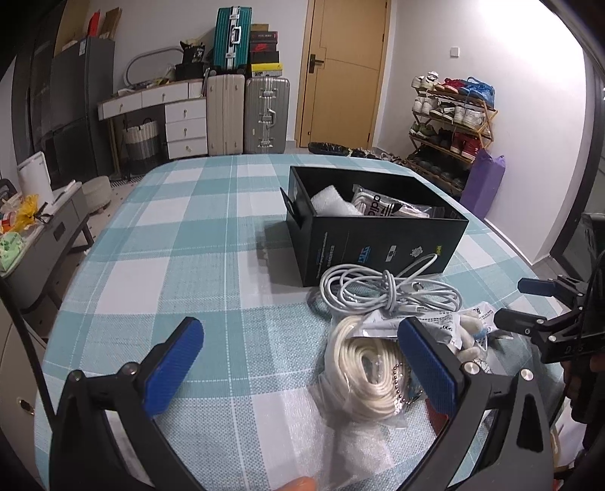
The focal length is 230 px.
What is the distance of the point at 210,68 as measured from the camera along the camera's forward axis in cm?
128.5

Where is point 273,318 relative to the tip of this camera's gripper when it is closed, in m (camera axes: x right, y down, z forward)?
(-0.022, 0.019, 0.049)

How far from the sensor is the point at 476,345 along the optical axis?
0.464 ft

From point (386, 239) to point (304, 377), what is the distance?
0.425 ft

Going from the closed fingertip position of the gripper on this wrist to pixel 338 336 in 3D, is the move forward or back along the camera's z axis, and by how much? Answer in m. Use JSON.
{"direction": "forward", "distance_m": 0.019}

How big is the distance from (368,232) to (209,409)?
0.176 metres

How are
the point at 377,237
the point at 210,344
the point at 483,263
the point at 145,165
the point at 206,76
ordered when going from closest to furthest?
the point at 210,344, the point at 377,237, the point at 483,263, the point at 206,76, the point at 145,165

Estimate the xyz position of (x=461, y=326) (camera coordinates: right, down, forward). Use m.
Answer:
(0.119, 0.057, 0.136)

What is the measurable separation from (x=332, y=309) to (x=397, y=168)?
0.550m

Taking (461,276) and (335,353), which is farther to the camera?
(461,276)

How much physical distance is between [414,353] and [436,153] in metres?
1.921

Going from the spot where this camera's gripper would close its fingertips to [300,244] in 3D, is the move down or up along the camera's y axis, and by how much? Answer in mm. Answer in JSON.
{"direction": "up", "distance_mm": 40}

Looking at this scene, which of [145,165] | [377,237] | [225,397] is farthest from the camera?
[145,165]

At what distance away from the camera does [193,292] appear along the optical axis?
19.0cm

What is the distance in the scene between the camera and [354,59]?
1.771 m

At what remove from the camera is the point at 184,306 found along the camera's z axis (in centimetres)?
17.6

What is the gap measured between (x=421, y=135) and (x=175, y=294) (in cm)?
188.1

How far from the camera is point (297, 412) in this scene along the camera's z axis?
0.121 m

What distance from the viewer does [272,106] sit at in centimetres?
155.6

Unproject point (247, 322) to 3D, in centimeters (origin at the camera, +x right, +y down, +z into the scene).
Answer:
(-4.2, 5.6, 17.4)

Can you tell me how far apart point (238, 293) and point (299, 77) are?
2391 millimetres

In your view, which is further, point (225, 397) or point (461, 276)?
point (461, 276)

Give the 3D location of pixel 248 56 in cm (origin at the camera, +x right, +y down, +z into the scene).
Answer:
(-42.0, -156.3, 133.4)

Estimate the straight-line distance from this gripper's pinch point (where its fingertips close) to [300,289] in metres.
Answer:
0.077

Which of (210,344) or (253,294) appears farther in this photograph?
(253,294)

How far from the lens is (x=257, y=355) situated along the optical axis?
152 mm

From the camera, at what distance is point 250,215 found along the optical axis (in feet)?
0.994
